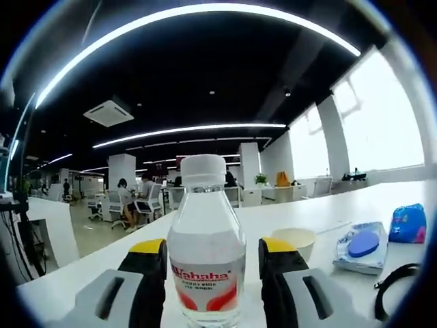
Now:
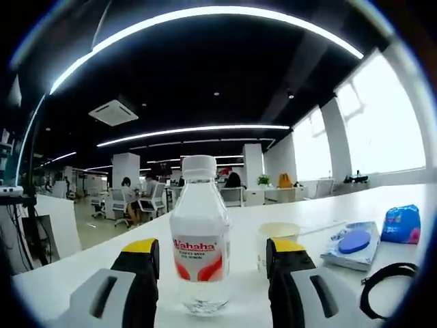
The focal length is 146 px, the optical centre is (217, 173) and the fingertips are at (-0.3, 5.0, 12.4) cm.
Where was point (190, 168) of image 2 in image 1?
[192, 173]
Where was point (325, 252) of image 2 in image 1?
[336, 257]
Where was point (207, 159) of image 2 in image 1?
[214, 162]
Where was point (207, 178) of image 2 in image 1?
[214, 185]
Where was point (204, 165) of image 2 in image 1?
[210, 169]
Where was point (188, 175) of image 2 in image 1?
[190, 182]
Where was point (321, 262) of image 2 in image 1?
[331, 268]
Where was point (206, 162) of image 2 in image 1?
[213, 166]
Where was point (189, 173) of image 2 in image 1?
[191, 178]
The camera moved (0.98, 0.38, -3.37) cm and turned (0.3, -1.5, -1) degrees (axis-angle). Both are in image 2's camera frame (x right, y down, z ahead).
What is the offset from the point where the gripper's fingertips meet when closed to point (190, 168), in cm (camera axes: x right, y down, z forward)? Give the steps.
Same point in image 1: (192, 173)
Lens distortion: small
With the camera's turn undone = (192, 173) rotated by (-0.3, 1.5, 1) degrees = (196, 173)
Disparity in x = 196 - 190 = 6 px, too small to triangulate
Estimated depth ~ 13.0 cm
Right of the camera = (x - centre x) * depth / focal length = (190 - 217) * 13.0 / 146 = -2.4 cm
Down from the camera = (y - centre y) * depth / focal length = (168 - 173) * 13.0 / 146 = -0.4 cm
Offset = (right, down, depth) - fingertips = (-2.4, -0.4, 13.0) - (-0.3, 5.0, 12.4) = (-2.1, -5.4, 0.6) cm
Is that point where the fingertips would close? no
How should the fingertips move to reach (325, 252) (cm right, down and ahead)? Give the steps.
Same point in image 1: (336, 257)
Lens distortion: too large to triangulate
Estimated depth ~ 17.7 cm
Right of the camera ~ 19.2 cm
Down from the camera ~ 14.1 cm
Offset = (right, down, depth) - fingertips = (19.2, 14.1, 17.7) - (-0.3, 5.0, 12.4) = (19.5, 9.1, 5.3) cm
Is that point where the fingertips would close? no
